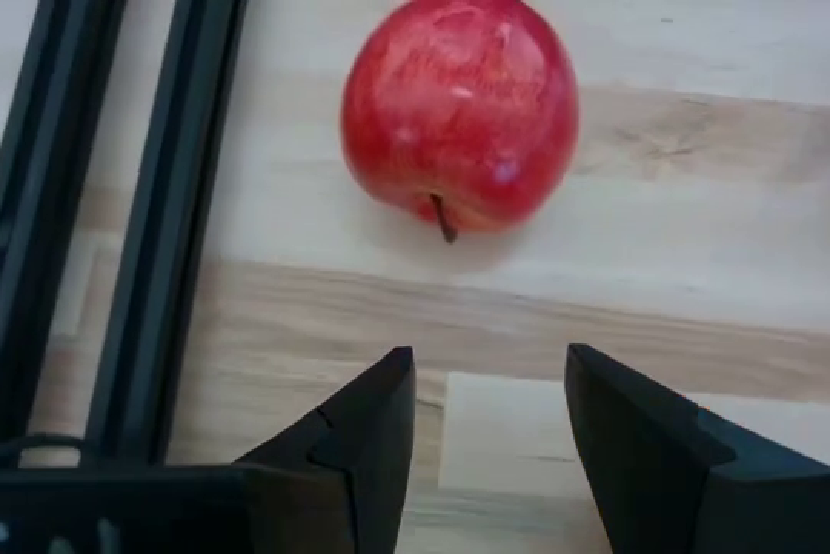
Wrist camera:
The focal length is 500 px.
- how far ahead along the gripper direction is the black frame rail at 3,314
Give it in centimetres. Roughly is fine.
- 7 cm
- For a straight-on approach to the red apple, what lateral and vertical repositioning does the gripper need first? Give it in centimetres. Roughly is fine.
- left by 1 cm; up by 5 cm
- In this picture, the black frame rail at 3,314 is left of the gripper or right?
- left
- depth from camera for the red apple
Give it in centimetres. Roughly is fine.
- 15 cm
